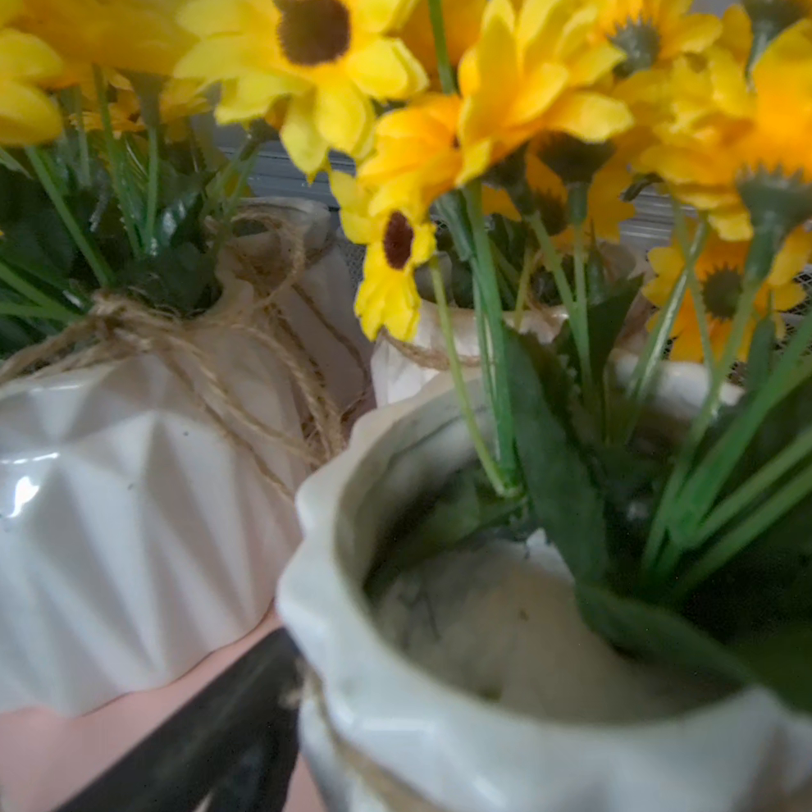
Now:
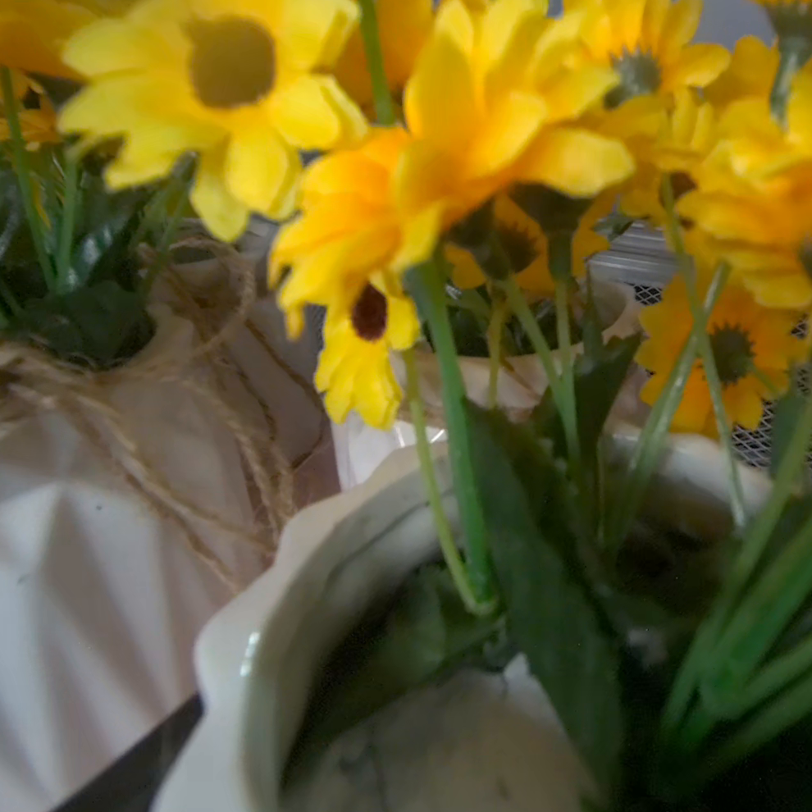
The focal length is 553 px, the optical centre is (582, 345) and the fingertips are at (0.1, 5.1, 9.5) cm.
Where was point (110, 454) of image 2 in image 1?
[193, 389]
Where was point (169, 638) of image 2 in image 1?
[243, 544]
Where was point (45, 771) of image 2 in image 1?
[152, 646]
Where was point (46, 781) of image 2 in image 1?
[153, 655]
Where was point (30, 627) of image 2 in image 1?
[137, 526]
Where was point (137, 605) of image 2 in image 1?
[217, 515]
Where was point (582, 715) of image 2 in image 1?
[580, 551]
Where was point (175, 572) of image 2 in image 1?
[246, 490]
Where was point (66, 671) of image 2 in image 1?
[165, 564]
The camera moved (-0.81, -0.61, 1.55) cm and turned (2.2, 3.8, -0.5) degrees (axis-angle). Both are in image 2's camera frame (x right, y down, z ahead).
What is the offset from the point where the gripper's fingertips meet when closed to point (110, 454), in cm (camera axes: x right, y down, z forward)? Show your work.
Same point in image 1: (193, 389)
Lens distortion: small
With the camera's turn undone = (193, 389) rotated by (-2.2, -3.8, 0.5) degrees = (133, 410)
Shift in y = 410 - 454 = -44 px
Pixels from centre = 410 - 345 = 65 px
Depth = (focal length * move down - pixels from centre * move ahead) / shift = (553 * (-0.61) - 65 * 1.55) / (-44) = (-337.33 - 100.75) / (-44) = -438.08 / (-44) = 10.0 cm
Right of the camera = (x - centre x) * depth / focal length = (110 - 582) * 10.0 / 553 = -8.5 cm
Down from the camera = (y - centre y) * depth / focal length = (454 - 345) * 10.0 / 553 = 2.0 cm
From the fingertips = (right, down, depth) - fingertips = (-8.5, 2.0, 10.0) - (0.1, 5.1, 9.5) = (-8.6, -3.1, 0.5) cm
Between the fingers? no
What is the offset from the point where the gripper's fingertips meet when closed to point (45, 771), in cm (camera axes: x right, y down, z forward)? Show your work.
Same point in image 1: (152, 646)
Lens distortion: small
With the camera's turn undone = (152, 646) rotated by (-2.2, -3.8, 0.5) degrees = (76, 688)
Shift in y = 688 - 771 = -83 px
Pixels from centre = 688 - 345 = 343 px
Depth = (focal length * move down - pixels from centre * move ahead) / shift = (553 * (-0.61) - 343 * 1.55) / (-83) = (-337.33 - 531.65) / (-83) = -868.98 / (-83) = 10.5 cm
Right of the camera: about -10.2 cm
Down from the camera: about 7.6 cm
From the fingertips = (right, down, depth) - fingertips = (-10.2, 7.6, 10.5) - (0.1, 5.1, 9.5) = (-10.3, 2.5, 1.0) cm
Between the fingers? no
